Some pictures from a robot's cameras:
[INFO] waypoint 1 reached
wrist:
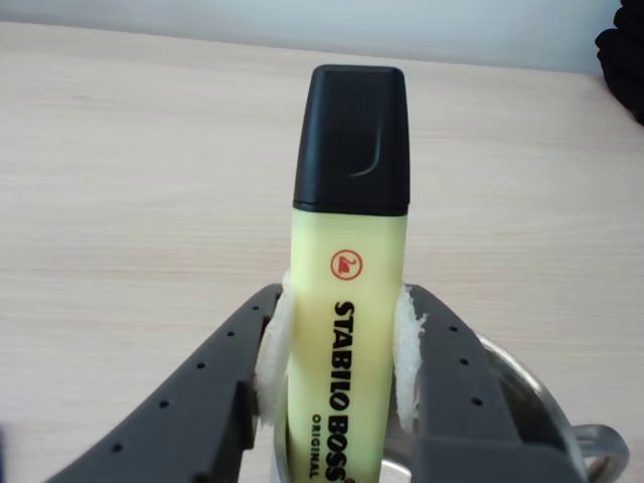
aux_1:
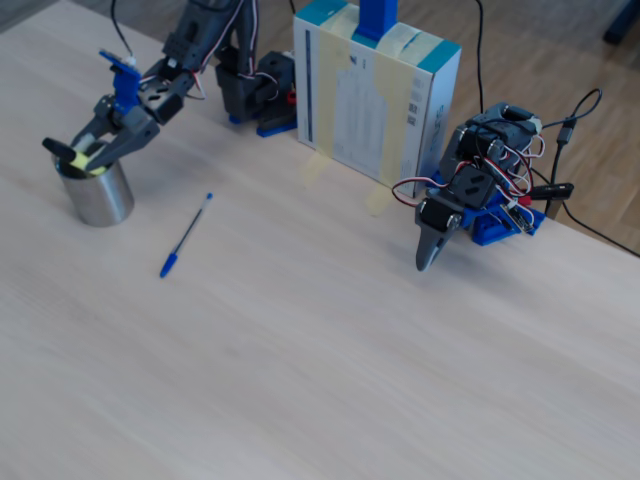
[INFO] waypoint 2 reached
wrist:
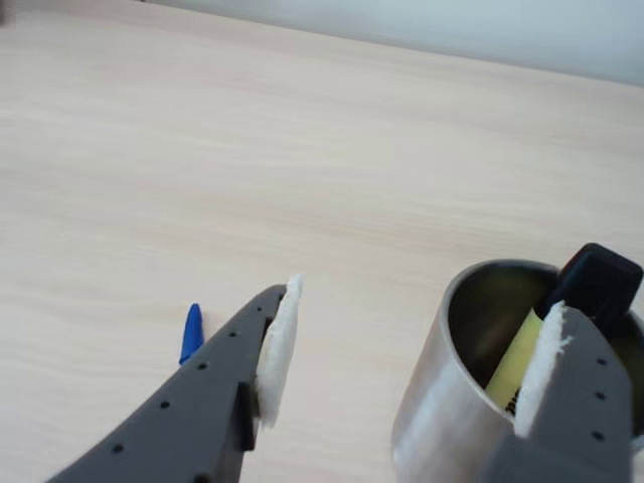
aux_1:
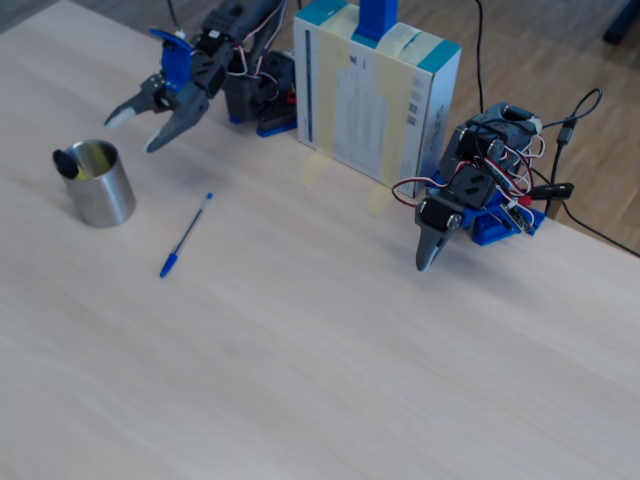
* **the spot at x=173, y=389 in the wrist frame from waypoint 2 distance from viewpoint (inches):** 2.9
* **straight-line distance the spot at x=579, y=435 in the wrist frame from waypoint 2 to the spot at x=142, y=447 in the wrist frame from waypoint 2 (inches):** 3.1
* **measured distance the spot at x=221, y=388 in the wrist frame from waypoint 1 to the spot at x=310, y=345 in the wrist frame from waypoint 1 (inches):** 1.5
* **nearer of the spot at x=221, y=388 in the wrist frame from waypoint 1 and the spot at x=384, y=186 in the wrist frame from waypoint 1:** spot at x=221, y=388 in the wrist frame from waypoint 1
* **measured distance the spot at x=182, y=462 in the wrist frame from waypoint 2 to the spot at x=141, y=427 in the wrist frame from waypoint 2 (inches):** 0.5
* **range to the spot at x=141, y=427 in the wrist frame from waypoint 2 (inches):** 2.6
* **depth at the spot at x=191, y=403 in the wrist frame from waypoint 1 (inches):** 2.8
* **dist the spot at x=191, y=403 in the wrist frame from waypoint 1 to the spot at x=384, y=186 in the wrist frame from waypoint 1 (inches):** 2.9
